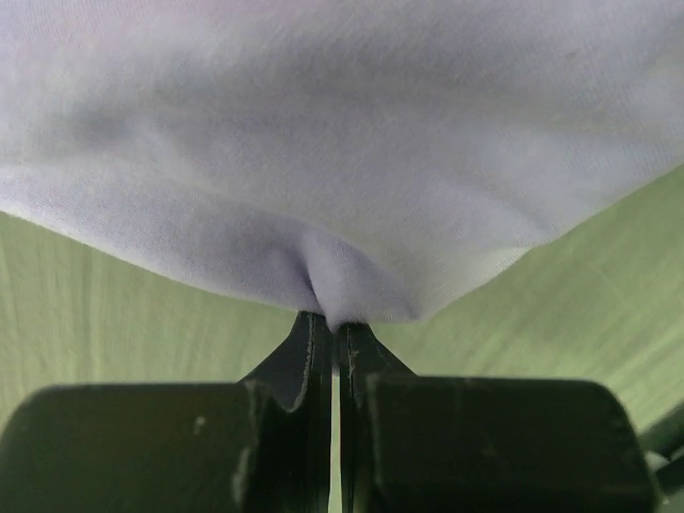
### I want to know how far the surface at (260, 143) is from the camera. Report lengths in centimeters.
about 11.5 centimeters

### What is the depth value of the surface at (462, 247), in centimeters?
about 12.4 centimeters

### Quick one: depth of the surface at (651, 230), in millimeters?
about 122 millimeters

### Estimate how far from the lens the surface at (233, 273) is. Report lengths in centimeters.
about 13.8 centimeters

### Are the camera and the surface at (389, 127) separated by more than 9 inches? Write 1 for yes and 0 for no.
0

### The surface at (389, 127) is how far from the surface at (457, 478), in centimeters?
about 9.7 centimeters

